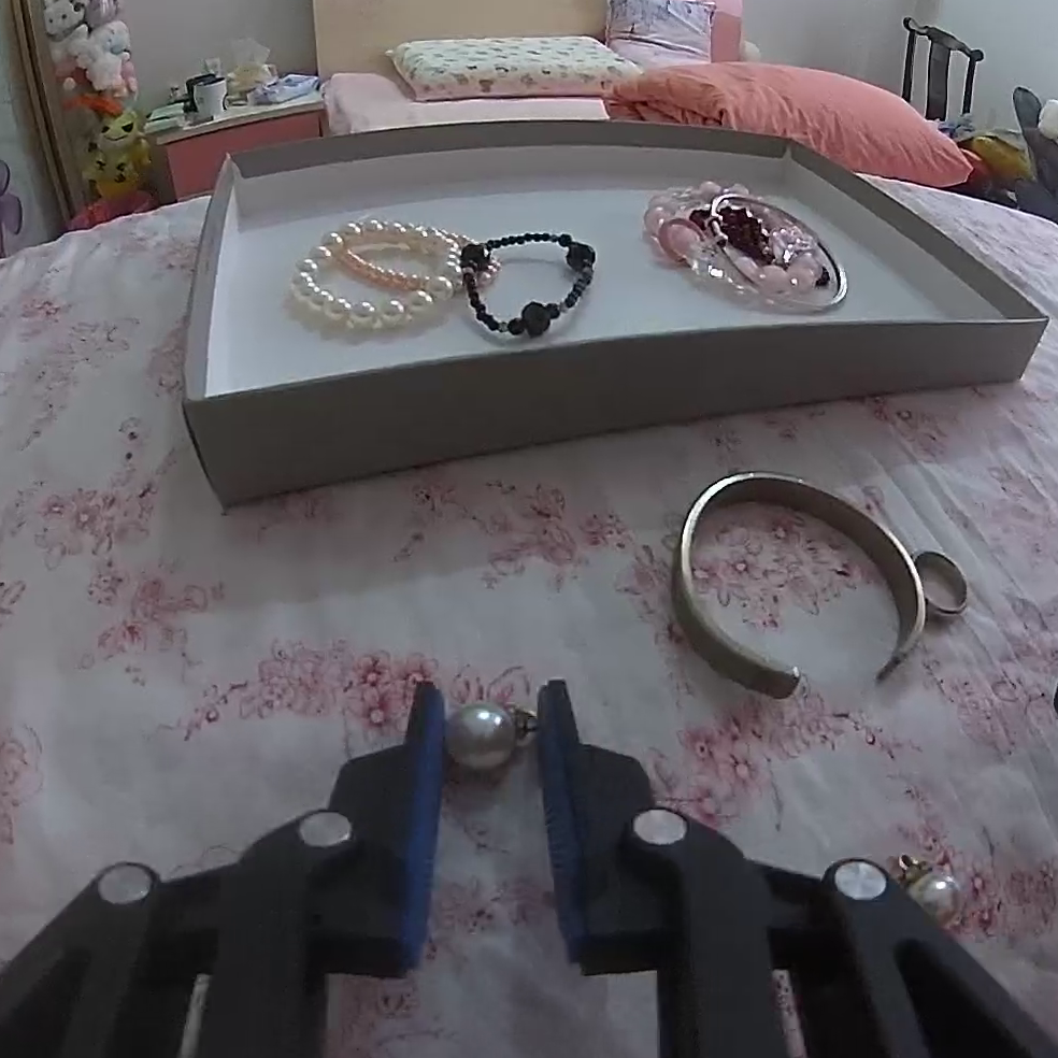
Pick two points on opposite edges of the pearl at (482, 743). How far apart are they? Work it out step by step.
Physical size ≈ 1.3 cm
Edges: (482, 702), (482, 771)
Size in the image = 771 - 702 = 69 px
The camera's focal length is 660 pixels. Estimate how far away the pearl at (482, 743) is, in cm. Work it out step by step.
Depth = focal length · physical size / size in the image = 660 · 1.3 / 69 = 12.4 cm
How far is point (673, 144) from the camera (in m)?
0.309
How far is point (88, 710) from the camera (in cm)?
12.4
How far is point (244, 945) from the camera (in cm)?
5.6
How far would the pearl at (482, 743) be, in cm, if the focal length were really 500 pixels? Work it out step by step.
Depth = focal length · physical size / size in the image = 500 · 1.3 / 69 = 9.4 cm
